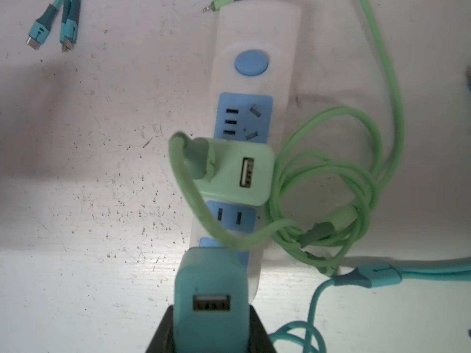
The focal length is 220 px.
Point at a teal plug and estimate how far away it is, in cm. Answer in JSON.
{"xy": [208, 269], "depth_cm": 7.6}
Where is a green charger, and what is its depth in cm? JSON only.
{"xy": [236, 172], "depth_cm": 9.6}
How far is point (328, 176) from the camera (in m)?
0.156
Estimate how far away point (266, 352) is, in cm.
6.8
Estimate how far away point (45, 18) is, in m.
0.191
